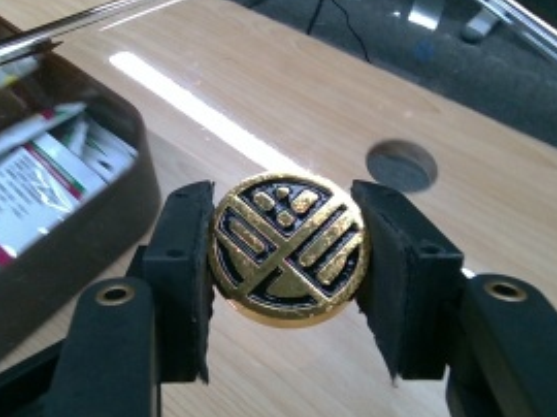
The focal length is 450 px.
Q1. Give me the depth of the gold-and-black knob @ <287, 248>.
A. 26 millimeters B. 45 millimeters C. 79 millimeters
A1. C

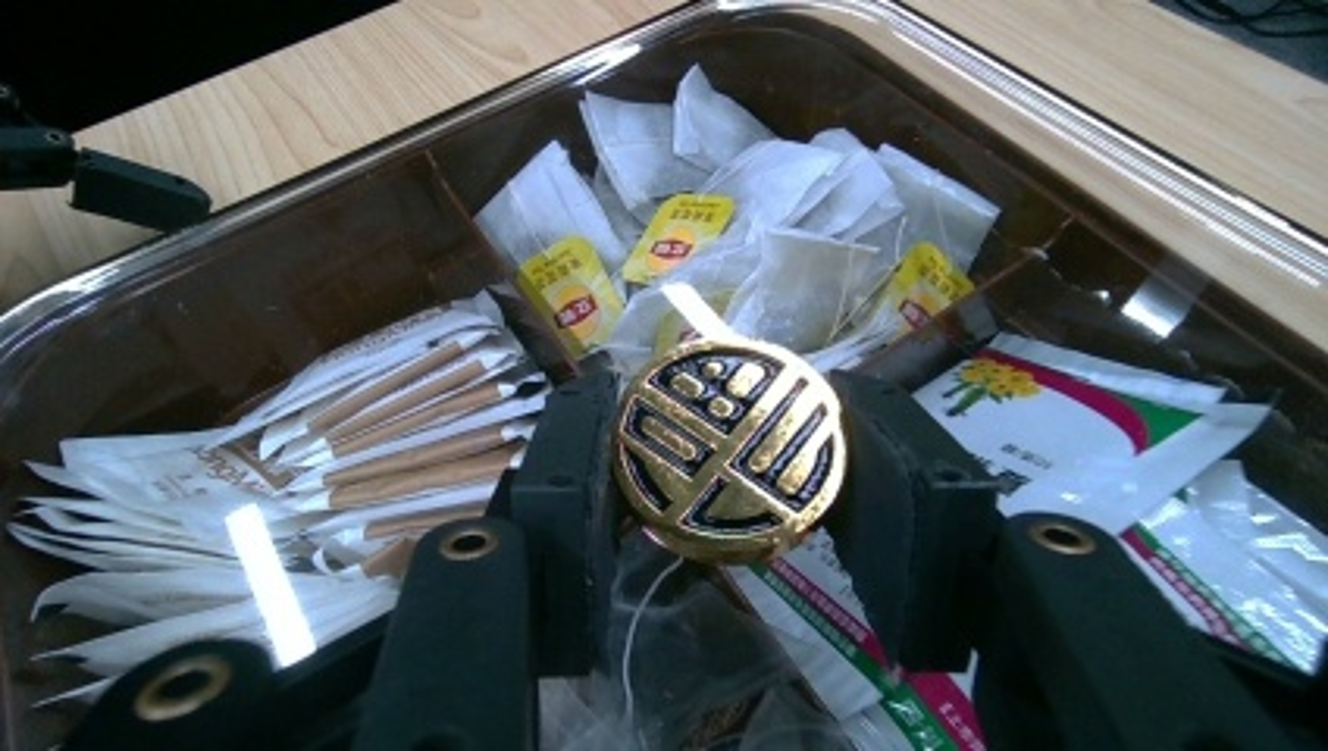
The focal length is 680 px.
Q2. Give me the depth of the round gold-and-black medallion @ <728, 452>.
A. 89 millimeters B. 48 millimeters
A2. A

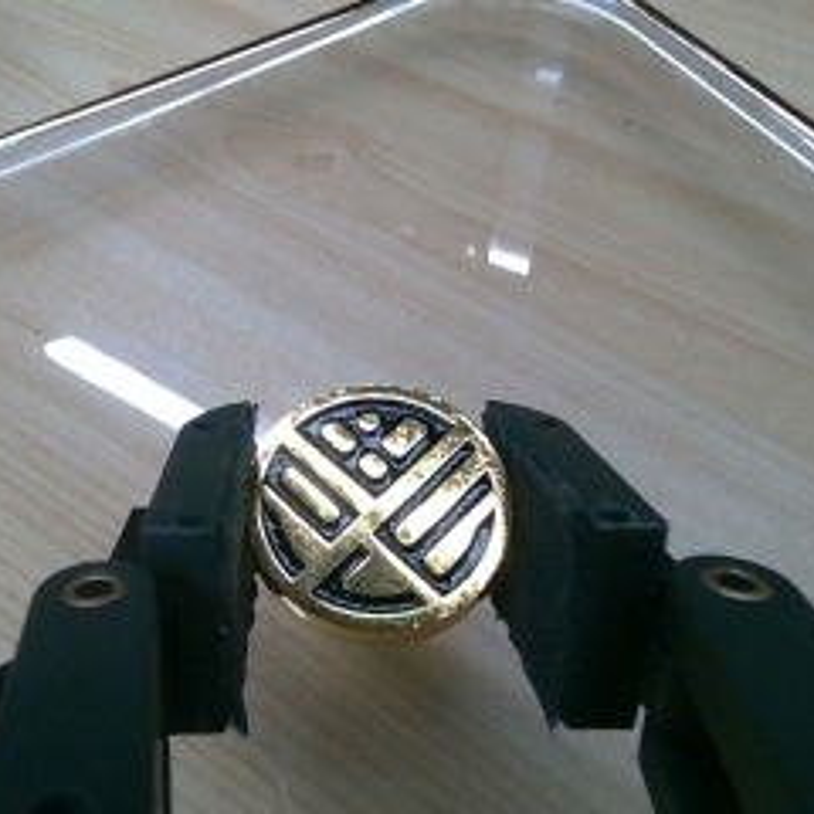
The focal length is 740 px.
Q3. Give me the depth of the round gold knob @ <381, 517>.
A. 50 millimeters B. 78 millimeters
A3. B

